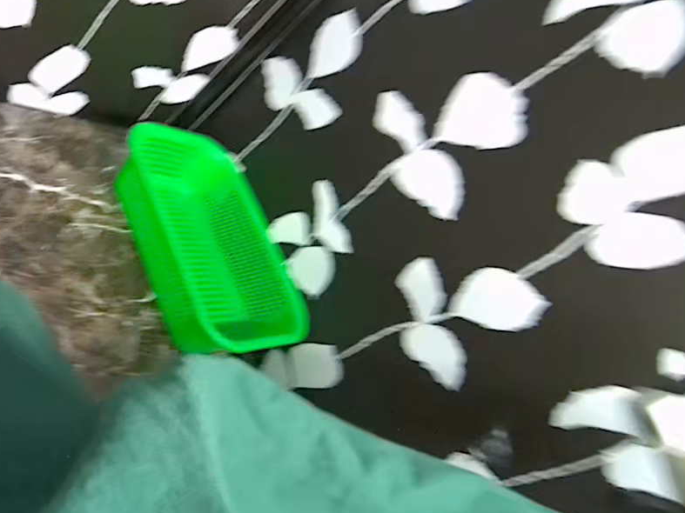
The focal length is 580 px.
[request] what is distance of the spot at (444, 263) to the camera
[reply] 88.8 cm.
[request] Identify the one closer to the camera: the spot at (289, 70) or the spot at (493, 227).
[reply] The spot at (493, 227).
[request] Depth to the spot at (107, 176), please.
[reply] 87.6 cm.
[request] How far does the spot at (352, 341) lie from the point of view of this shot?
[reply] 95.2 cm.
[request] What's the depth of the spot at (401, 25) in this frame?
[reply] 90.9 cm.
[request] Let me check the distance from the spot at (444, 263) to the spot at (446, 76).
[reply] 24.2 cm.
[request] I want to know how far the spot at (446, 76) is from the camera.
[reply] 88.1 cm.
